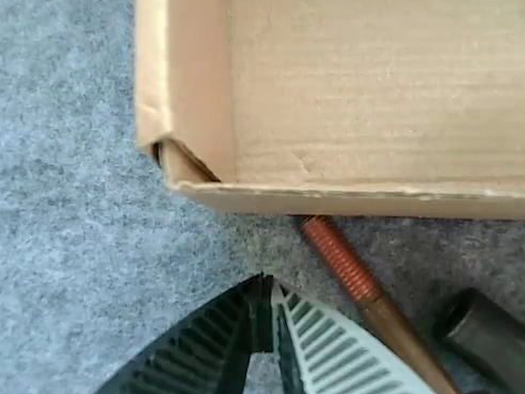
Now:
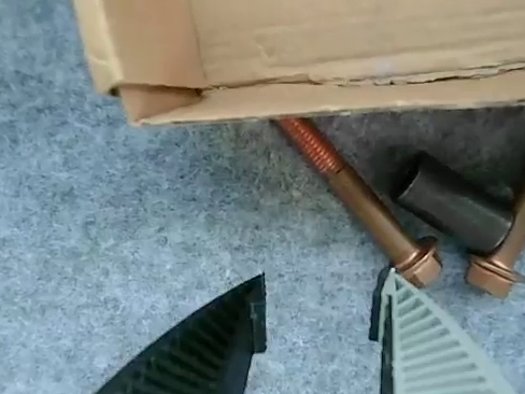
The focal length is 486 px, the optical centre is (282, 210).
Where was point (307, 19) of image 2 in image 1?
[351, 136]
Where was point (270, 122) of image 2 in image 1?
[302, 238]
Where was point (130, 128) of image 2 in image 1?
[146, 231]
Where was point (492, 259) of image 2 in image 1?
out of view
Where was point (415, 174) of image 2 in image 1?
[466, 310]
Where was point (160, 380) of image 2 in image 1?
on the gripper
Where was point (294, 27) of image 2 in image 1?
[337, 142]
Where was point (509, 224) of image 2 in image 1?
out of view
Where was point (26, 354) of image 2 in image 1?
out of view
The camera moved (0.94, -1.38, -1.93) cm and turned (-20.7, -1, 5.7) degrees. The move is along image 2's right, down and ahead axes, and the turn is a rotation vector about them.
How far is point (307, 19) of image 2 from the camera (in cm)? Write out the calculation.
Same point in image 1: (351, 136)
Lens distortion: small
Corrected for the turn = (351, 136) rotated by (20.7, 1, -5.7) degrees = (351, -72)
Disparity in y = -72 - 19 = -91 px
Pixels from centre = -72 - 210 = -282 px
Depth = (focal length · move down - pixels from centre · move ahead) / disparity = (486 · (-1.38) - (-282) · (-1.93)) / (-91) = (-670.68 - 544.26) / (-91) = -1214.94 / (-91) = 13.4 cm
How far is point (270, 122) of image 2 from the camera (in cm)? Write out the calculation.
Same point in image 1: (302, 238)
Lens distortion: small
Corrected for the turn = (302, 238) rotated by (20.7, 1, -5.7) degrees = (305, 55)
Disparity in y = 55 - 122 = -67 px
Pixels from centre = 55 - 210 = -155 px
Depth = (focal length · move down - pixels from centre · move ahead) / disparity = (486 · (-1.38) - (-155) · (-1.93)) / (-67) = (-670.68 - 299.15) / (-67) = -969.83 / (-67) = 14.5 cm
